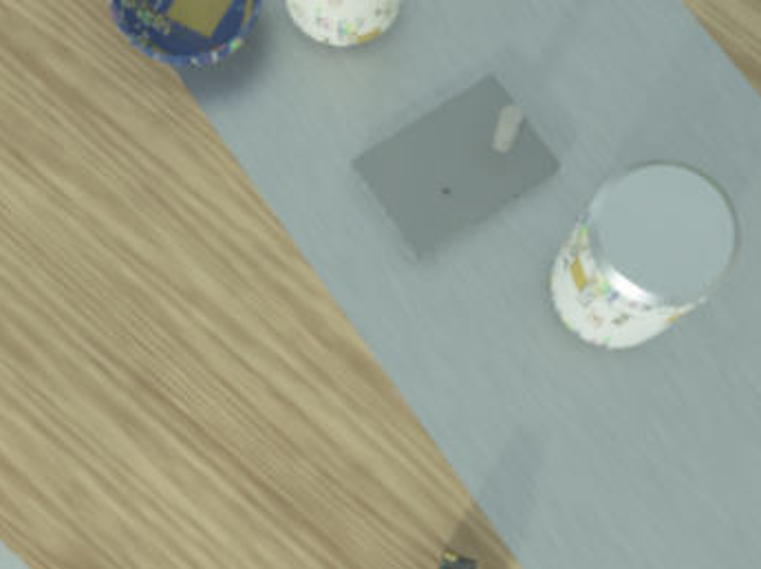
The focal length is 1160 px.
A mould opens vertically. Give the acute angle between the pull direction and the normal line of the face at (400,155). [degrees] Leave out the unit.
0
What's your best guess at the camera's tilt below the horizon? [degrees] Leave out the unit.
78
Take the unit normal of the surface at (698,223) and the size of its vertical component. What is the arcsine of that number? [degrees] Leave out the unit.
90
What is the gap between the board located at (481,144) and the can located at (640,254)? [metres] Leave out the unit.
0.034
